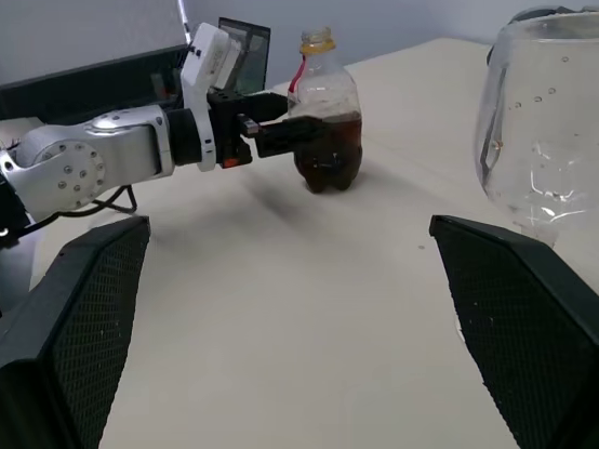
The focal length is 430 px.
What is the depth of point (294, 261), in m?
0.35
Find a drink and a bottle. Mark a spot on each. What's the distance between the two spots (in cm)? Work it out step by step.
Drink: at (329, 161), depth ≈ 40.7 cm
Bottle: at (323, 94), depth ≈ 38.6 cm
Gap in the image plane ≈ 6.0 cm
Depth gap = 40.7 − 38.6 = 2.1 cm
Total distance = √(gap in the image plane² + depth gap²) = √(6.0² + 2.1²) = 6.4 cm
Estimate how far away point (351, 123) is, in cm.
39.7
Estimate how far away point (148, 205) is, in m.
0.46
